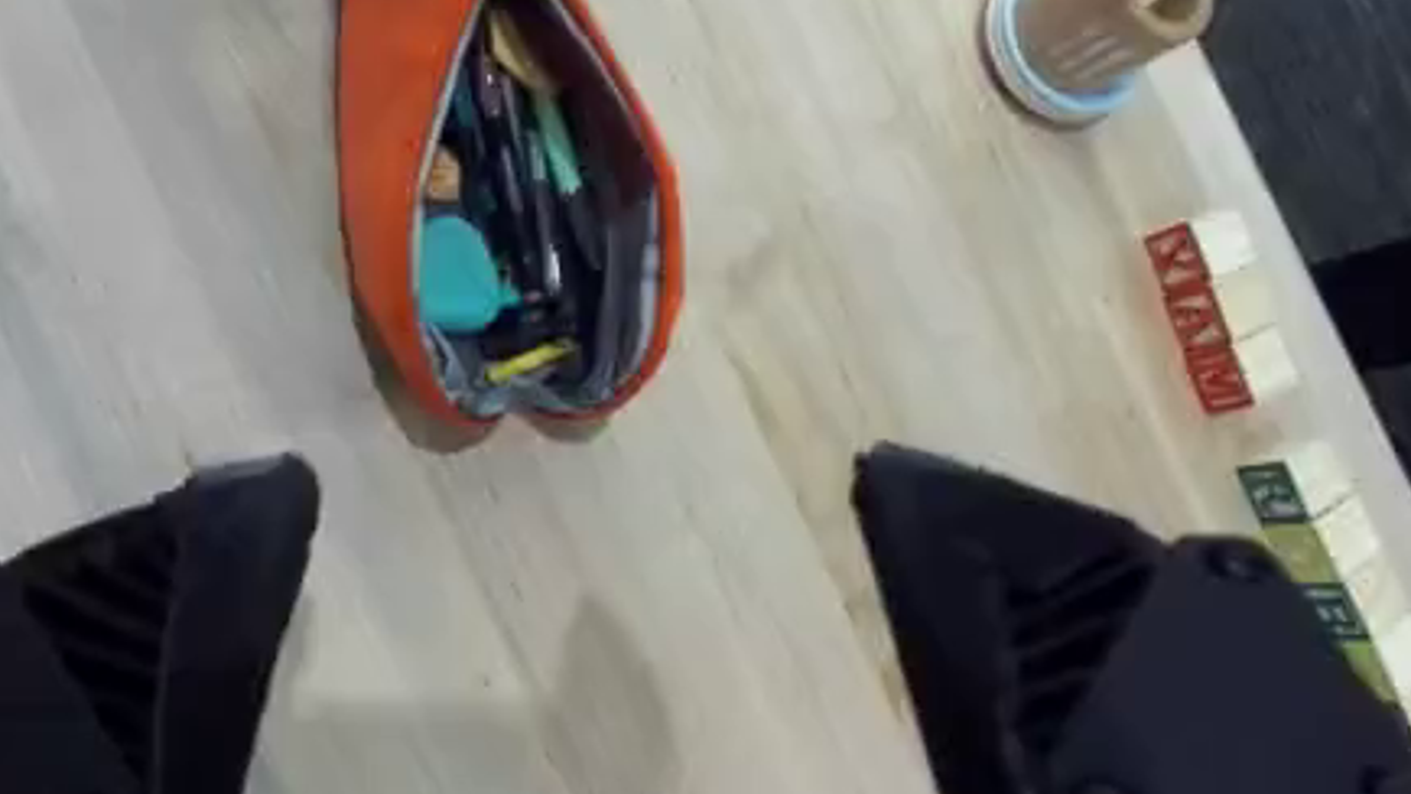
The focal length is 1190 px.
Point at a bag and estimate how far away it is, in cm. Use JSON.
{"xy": [508, 183], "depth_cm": 44.1}
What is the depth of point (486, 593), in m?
0.454
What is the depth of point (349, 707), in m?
0.433
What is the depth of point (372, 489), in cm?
44.7
